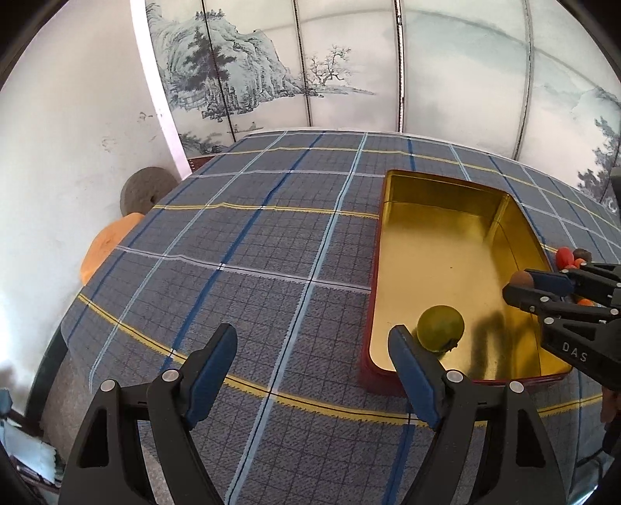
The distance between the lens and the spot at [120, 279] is 25.3 centimetres.
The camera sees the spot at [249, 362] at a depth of 17.4 centimetres.
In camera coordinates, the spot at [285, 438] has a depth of 13.1 centimetres.
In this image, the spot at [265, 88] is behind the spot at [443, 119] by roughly 30.0 centimetres.
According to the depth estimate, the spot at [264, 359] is 17.5 centimetres from the camera.
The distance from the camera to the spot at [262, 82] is 92.9 centimetres.
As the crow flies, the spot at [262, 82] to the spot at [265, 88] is 3.6 centimetres.
